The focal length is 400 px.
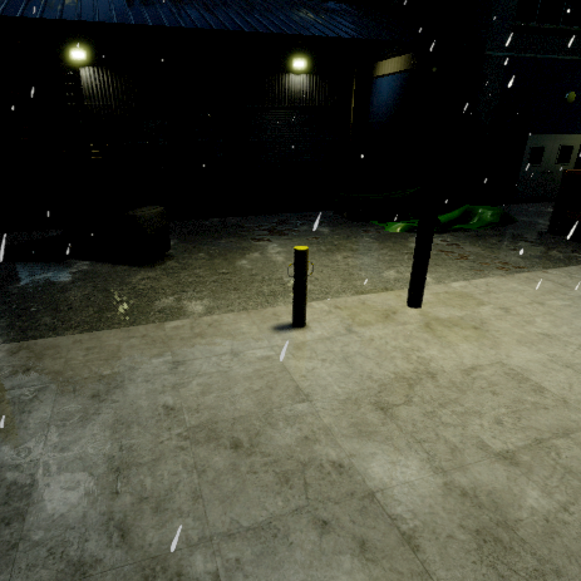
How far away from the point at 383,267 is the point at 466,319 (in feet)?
9.86

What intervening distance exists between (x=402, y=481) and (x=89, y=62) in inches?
756

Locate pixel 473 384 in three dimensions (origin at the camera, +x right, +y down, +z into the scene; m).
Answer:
(2.07, 1.09, 4.67)

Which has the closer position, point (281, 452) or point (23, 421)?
point (281, 452)

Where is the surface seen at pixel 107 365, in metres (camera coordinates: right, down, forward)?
(-2.28, 0.95, 4.80)

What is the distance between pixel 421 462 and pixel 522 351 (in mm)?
2747

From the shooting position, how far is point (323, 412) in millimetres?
4116

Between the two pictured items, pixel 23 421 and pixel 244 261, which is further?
pixel 244 261

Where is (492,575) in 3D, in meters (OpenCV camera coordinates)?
(1.31, 1.86, 2.63)

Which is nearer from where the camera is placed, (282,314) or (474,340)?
(474,340)

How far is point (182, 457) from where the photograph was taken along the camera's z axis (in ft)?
11.3

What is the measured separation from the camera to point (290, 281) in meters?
8.17

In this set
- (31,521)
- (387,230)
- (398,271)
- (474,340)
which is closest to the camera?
(31,521)

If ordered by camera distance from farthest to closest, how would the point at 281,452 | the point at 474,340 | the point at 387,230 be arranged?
the point at 387,230 > the point at 474,340 > the point at 281,452

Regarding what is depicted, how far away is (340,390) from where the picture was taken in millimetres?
4475

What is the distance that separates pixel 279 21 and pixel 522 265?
11472 mm

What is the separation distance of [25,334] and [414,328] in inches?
229

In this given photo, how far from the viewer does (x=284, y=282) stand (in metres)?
8.10

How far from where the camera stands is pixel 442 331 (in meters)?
5.90

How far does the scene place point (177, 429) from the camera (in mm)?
3782

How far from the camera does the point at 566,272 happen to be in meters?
8.49

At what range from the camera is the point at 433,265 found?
9326mm

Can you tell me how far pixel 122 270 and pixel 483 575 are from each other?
26.8 feet
